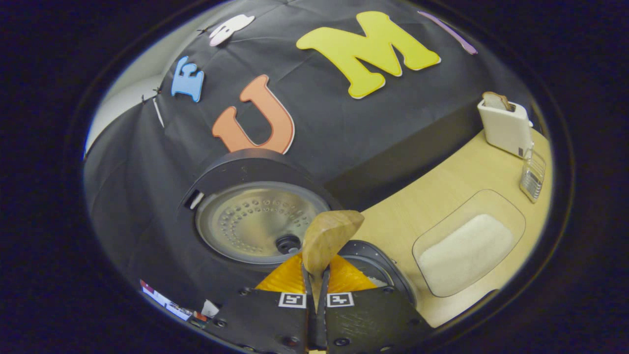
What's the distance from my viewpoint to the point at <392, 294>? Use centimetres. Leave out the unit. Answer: 6.2
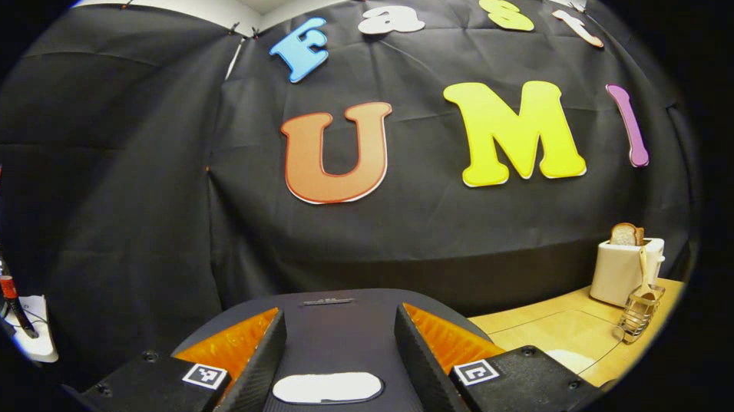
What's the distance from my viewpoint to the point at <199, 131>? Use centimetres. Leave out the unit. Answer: 63.3
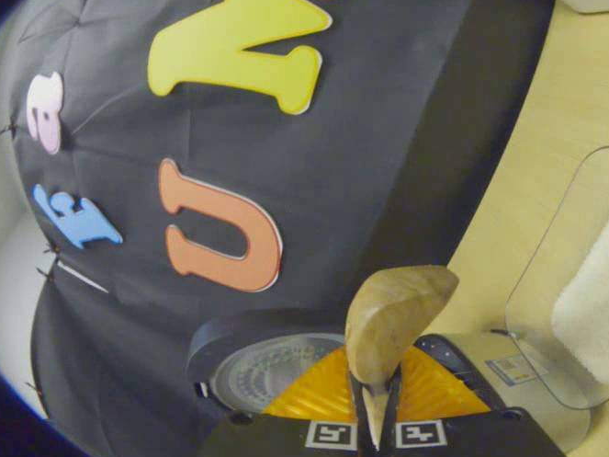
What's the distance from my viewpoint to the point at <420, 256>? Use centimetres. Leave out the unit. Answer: 58.5
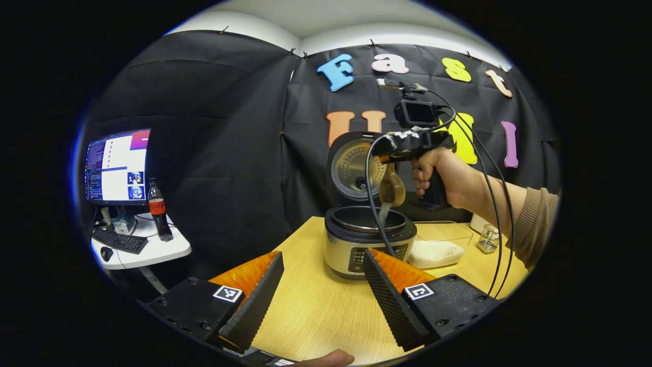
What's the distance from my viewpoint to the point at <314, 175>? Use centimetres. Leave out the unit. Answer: 86.5
